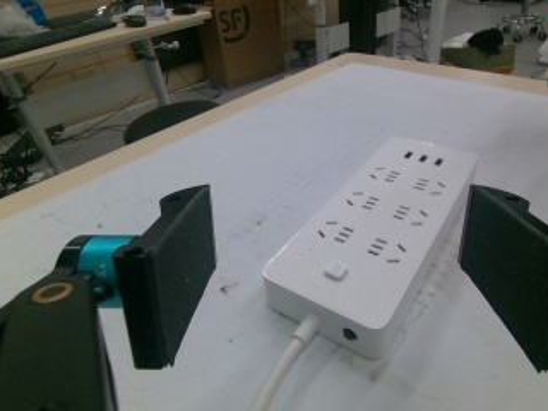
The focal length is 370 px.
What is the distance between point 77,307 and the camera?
2.46 inches

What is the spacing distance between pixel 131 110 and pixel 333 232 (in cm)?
253.1

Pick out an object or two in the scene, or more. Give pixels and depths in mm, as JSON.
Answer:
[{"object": "distant cardboard box", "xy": [245, 35], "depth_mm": 2608}]

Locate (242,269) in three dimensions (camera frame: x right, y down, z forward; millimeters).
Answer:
(-24, 49, 287)

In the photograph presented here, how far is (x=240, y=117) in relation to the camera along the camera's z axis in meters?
0.525

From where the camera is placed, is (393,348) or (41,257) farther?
(41,257)

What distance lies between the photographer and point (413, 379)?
0.658 feet

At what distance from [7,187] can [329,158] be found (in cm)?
186.1

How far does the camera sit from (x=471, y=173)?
0.308 m

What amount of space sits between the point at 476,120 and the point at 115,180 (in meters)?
0.433

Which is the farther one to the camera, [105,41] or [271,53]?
[271,53]

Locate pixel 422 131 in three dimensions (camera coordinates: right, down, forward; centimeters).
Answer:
(17.9, -9.0, 43.5)

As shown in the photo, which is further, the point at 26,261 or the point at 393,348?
the point at 26,261

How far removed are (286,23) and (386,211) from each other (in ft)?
9.543

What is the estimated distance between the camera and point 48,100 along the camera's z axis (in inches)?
64.54

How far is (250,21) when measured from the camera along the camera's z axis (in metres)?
2.593

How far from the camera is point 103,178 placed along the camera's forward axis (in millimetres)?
429

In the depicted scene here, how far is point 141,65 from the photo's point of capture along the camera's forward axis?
1862 mm
